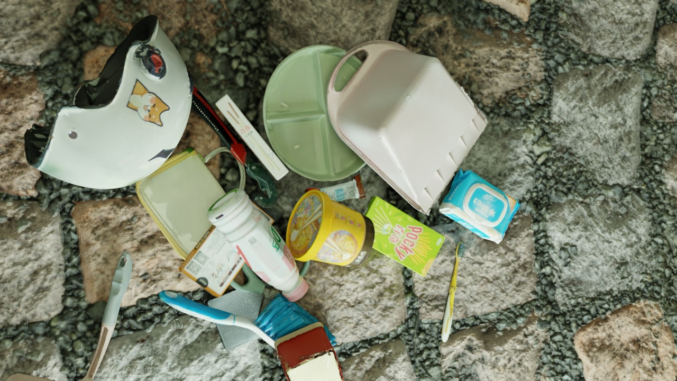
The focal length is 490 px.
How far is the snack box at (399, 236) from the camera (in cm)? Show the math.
Opposite edges: (364, 213), (436, 255)
Physical size ~ 15.2 cm
Apparent size = sqrt((436 - 364)**2 + (255 - 213)**2) = 83 px
Depth = focal length * physical size / apparent size = 490 * 15.2 / 83 = 89.7 cm
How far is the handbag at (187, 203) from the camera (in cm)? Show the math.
Opposite edges: (147, 212), (229, 150)
Physical size ~ 17.1 cm
Apparent size = sqrt((229 - 147)**2 + (212 - 150)**2) = 103 px
Depth = focal length * physical size / apparent size = 490 * 17.1 / 103 = 81.3 cm
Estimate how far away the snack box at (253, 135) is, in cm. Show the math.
Opposite edges: (220, 98), (283, 177)
Physical size ~ 16.7 cm
Apparent size = sqrt((283 - 220)**2 + (177 - 98)**2) = 101 px
Depth = focal length * physical size / apparent size = 490 * 16.7 / 101 = 81.0 cm
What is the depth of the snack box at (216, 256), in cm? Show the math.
Opposite edges: (224, 235), (191, 279)
Physical size ~ 8.7 cm
Apparent size = sqrt((224 - 191)**2 + (279 - 235)**2) = 55 px
Depth = focal length * physical size / apparent size = 490 * 8.7 / 55 = 77.5 cm
